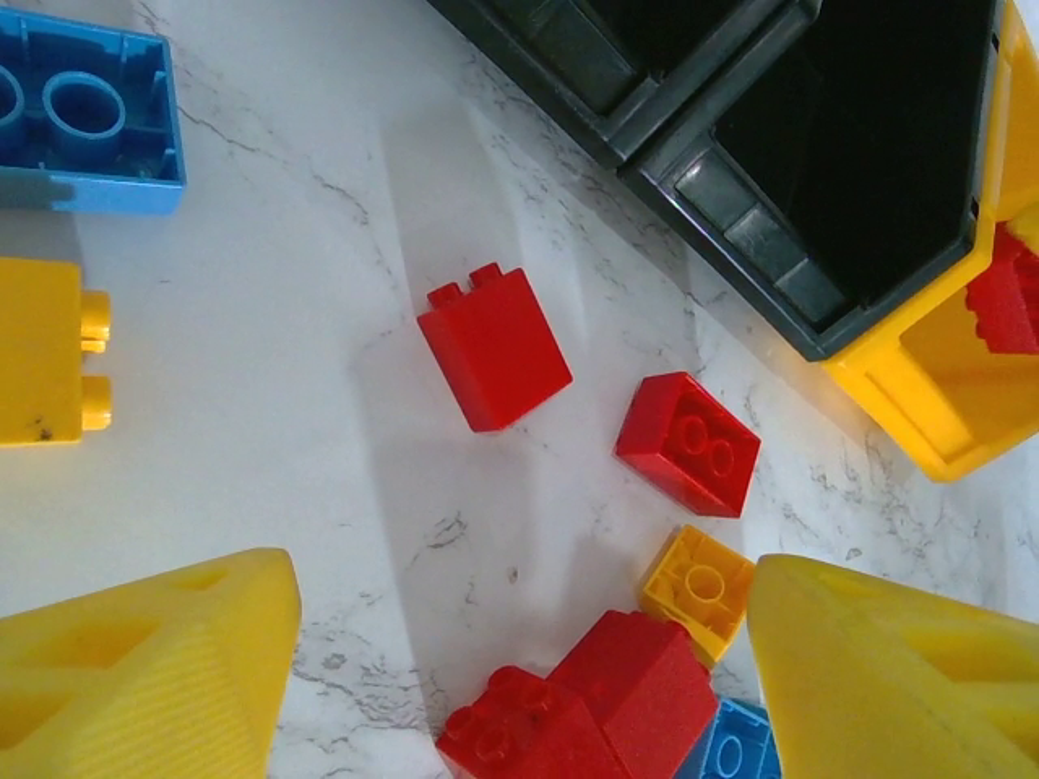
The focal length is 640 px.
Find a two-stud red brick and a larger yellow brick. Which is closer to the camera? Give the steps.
Two-stud red brick: pixel (491, 344), depth ≈ 17.9 cm
Larger yellow brick: pixel (41, 348), depth ≈ 10.7 cm
Comparison: 10.7 < 17.9
Answer: larger yellow brick
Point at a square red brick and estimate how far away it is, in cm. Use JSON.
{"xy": [685, 443], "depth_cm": 21.3}
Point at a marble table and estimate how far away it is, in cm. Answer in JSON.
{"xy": [294, 325], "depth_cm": 16.3}
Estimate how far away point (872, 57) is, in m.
0.292
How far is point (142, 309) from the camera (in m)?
0.143
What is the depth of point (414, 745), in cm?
17.1
